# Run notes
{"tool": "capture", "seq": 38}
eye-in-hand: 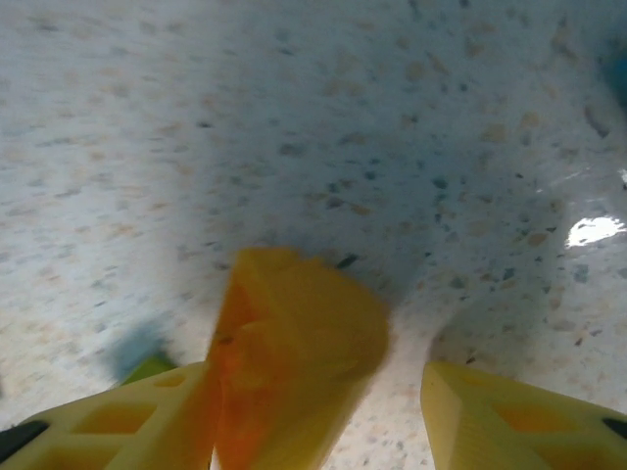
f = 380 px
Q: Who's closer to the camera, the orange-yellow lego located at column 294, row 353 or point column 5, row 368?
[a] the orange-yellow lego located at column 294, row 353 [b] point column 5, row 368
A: a
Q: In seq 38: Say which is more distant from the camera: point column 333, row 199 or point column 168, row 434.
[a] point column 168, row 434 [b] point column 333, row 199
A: b
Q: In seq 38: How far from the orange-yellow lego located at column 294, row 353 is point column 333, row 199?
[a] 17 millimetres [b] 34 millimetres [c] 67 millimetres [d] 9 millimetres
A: b
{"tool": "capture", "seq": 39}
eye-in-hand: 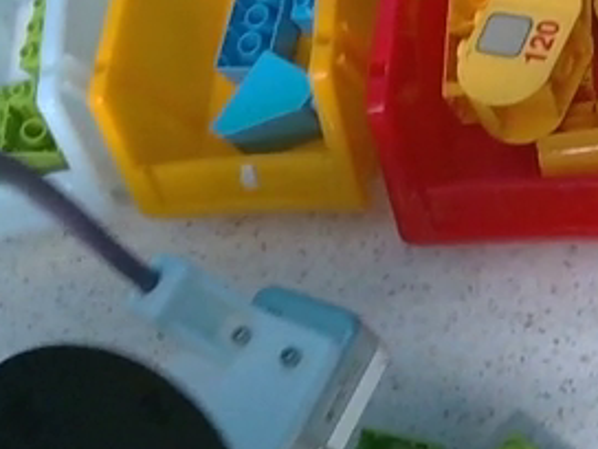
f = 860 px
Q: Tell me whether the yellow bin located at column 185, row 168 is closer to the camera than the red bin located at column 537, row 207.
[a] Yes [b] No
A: b
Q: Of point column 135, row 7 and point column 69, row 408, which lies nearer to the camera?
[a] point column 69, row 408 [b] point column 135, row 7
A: a
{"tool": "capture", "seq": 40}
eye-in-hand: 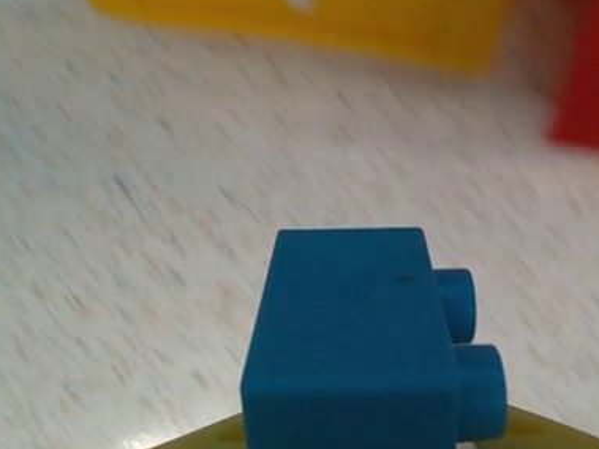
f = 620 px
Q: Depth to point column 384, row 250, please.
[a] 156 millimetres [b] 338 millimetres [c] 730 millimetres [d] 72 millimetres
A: d
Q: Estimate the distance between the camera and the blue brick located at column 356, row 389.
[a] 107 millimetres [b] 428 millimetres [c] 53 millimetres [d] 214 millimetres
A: c
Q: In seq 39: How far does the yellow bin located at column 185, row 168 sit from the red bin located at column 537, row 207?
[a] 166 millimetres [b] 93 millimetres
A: a
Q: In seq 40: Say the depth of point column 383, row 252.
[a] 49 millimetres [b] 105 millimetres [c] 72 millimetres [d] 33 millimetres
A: c
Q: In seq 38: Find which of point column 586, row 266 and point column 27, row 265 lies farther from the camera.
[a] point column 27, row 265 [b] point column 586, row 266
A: a
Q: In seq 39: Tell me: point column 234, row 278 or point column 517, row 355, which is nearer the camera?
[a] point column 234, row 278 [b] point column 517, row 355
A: b
